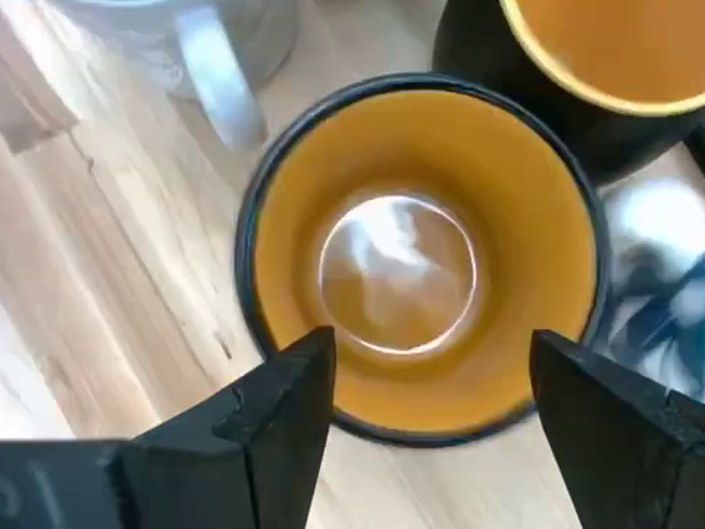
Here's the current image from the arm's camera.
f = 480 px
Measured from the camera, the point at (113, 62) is 295 mm away.
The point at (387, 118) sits 139 mm from the camera.
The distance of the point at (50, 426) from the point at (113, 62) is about 212 mm.
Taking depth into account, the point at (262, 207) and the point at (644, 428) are 101 mm apart.
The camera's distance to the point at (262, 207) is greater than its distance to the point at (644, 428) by 69 mm.
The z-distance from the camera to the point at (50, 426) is 273 mm.
